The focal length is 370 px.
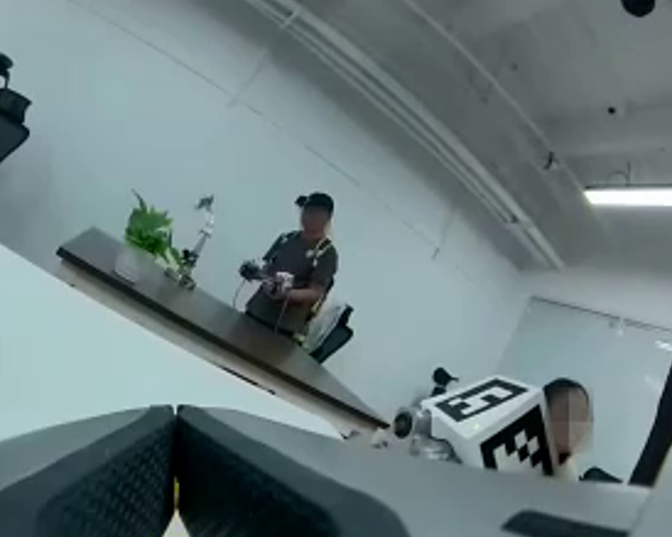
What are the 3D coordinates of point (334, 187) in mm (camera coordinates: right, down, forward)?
(8, -694, 3290)

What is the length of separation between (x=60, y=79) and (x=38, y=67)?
0.219 metres

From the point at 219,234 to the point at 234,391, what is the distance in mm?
2377

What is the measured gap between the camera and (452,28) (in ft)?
10.395

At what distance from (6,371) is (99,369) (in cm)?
13.5

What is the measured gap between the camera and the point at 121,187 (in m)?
2.400

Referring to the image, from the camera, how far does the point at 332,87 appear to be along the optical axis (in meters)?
3.186

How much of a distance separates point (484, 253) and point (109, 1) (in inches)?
173.39

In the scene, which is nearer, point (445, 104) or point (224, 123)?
point (224, 123)

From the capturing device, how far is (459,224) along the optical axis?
406.9 centimetres

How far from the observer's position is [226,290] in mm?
2925

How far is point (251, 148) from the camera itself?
2.877 meters

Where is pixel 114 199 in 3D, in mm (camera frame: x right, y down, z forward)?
(-1616, -504, 2385)

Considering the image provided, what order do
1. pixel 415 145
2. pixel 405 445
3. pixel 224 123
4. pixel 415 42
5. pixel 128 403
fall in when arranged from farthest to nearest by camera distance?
pixel 415 145 > pixel 415 42 > pixel 224 123 > pixel 128 403 > pixel 405 445

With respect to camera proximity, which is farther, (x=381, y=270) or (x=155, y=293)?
(x=381, y=270)

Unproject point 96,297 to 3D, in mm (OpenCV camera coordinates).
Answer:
(-577, 90, 791)

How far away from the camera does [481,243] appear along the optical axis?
426.2 cm

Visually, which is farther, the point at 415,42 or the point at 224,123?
the point at 415,42

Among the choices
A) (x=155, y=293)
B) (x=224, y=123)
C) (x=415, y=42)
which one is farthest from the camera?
(x=415, y=42)

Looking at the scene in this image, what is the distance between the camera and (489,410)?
24.6 cm

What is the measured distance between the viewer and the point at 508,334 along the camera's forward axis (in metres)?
4.640

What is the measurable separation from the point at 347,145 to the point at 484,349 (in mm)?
2734

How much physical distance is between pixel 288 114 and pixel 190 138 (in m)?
0.877
